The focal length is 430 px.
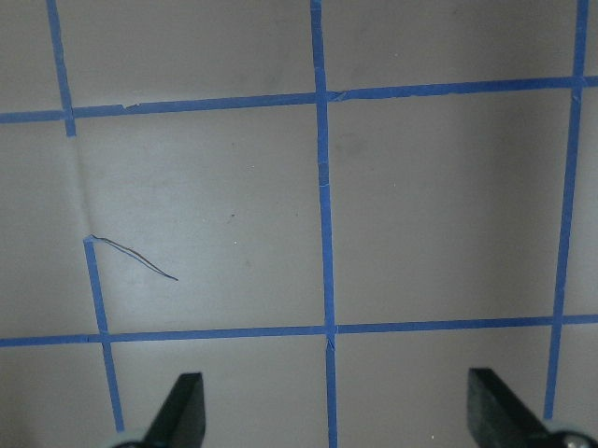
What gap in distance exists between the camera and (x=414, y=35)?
15.65 inches

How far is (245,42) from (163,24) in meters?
0.077

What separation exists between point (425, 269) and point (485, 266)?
0.061 m

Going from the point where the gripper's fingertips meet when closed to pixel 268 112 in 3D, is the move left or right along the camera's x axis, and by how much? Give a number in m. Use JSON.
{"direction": "left", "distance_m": 0.043}

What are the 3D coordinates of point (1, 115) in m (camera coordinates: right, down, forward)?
(-0.295, -0.107, 0.425)

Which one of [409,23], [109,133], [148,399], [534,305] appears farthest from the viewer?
[148,399]

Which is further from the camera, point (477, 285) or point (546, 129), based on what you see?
point (477, 285)

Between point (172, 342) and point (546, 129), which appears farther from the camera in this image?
point (172, 342)

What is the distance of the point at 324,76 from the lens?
1.339ft

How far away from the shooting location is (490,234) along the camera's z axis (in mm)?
439

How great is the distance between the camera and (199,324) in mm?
471

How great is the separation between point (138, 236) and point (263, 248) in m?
0.129

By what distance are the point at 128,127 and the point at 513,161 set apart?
37.6 cm

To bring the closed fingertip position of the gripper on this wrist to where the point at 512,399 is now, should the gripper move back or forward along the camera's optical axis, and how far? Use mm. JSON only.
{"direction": "back", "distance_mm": 38}

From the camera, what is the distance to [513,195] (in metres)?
0.429

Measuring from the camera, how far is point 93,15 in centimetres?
40.1

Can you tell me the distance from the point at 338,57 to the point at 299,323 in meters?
0.272

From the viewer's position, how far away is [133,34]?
15.92 inches

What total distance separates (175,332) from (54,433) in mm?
204

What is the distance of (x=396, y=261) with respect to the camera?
44.8 cm

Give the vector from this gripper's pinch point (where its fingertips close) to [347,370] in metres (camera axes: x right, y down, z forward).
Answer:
(0.039, 0.103, 0.319)

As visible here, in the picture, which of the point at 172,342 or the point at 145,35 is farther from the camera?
the point at 172,342

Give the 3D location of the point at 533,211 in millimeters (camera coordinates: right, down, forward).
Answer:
(232, -13, 432)

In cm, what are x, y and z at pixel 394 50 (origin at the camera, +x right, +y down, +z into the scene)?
(8.7, -16.0, 40.1)

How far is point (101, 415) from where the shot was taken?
0.502m

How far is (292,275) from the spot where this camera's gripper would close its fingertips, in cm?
29.6

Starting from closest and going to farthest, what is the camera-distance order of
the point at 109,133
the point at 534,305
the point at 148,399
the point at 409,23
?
the point at 409,23 < the point at 109,133 < the point at 534,305 < the point at 148,399
